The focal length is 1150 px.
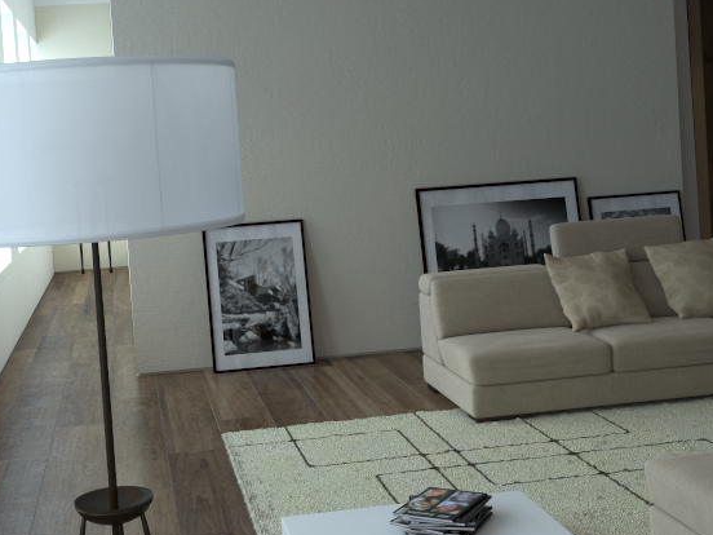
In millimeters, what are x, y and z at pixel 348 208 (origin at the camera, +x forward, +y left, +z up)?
(7989, 60, 411)

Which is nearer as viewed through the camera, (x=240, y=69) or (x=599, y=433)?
(x=599, y=433)

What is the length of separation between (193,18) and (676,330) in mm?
3716

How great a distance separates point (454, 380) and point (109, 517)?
3.85 meters

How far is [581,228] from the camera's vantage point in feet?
22.3

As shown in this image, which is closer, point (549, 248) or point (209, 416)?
point (209, 416)

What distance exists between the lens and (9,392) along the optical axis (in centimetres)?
751

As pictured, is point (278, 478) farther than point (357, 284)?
No

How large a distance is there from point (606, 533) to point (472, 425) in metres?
1.67

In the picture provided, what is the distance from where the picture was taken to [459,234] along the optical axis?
8.10 metres

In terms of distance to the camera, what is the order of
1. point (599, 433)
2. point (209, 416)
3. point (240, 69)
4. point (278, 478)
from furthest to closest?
point (240, 69), point (209, 416), point (599, 433), point (278, 478)

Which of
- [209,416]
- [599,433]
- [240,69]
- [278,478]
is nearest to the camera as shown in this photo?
[278,478]

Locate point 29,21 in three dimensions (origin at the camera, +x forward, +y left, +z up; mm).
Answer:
(13400, 3932, 2951)

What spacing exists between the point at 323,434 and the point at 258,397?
3.62 ft

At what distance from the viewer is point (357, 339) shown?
8.10 meters

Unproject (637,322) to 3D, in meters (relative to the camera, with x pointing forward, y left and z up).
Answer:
(6.48, -1.55, -0.30)

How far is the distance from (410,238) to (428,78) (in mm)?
1132

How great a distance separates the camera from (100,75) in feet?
7.35

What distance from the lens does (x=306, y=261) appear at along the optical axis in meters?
7.97

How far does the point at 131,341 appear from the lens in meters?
9.21

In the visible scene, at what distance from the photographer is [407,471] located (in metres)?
5.24

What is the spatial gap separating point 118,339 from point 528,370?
4.40 meters

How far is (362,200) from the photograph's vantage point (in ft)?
26.3
